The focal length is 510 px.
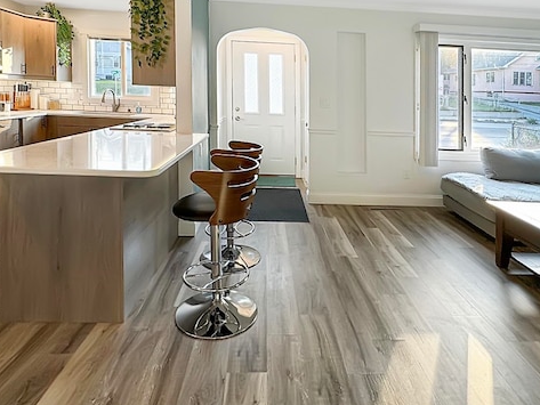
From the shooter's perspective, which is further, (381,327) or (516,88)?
(516,88)

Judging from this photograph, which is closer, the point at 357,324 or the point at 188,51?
the point at 357,324

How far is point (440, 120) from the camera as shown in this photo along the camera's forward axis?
6.13m

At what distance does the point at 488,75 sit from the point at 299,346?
16.1 feet

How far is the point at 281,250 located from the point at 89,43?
15.5 feet

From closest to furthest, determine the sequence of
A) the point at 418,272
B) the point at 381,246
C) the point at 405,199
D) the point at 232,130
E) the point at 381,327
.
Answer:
the point at 381,327 → the point at 418,272 → the point at 381,246 → the point at 405,199 → the point at 232,130

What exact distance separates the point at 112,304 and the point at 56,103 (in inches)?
207

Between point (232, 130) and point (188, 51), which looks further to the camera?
point (232, 130)

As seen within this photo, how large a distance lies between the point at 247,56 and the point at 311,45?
2.37 metres

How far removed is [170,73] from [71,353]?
2.66 meters

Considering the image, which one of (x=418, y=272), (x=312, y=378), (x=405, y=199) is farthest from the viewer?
(x=405, y=199)

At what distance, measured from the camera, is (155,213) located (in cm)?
362

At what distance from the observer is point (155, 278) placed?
3498 millimetres

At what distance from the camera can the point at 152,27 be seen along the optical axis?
4306 mm

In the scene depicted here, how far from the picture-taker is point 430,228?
5001mm

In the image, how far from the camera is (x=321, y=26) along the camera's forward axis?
581 cm

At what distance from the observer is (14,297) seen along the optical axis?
9.24 feet

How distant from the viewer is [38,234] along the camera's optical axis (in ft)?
9.10

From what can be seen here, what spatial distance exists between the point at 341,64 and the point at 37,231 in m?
4.21

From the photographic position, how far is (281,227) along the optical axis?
4.97 meters

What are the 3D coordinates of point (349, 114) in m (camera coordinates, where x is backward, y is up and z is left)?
(-6.07, 1.06, -0.96)

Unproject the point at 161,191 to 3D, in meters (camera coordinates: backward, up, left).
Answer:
(-3.84, 0.09, 0.80)

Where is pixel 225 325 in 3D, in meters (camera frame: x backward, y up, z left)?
(-2.74, -0.64, 0.23)
